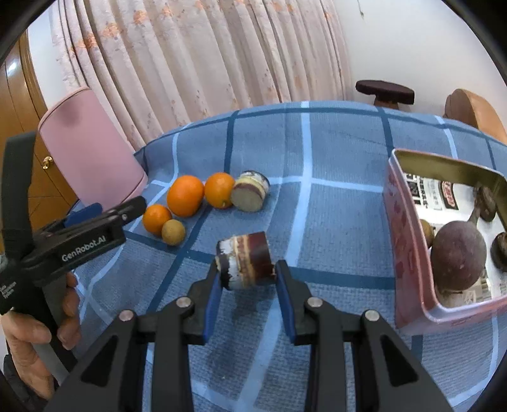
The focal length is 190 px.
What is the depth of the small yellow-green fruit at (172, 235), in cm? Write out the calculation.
True size ≈ 2.6 cm
Opposite edges: (169, 245), (177, 220)
Size in pixels = √((177 − 169)² + (245 − 220)²) = 26 px
Depth = focal length × true size ÷ size in pixels = 190 × 2.6 ÷ 26 = 19.0 cm
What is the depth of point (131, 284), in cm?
16.5
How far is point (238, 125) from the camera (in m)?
0.25
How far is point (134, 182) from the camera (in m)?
0.29
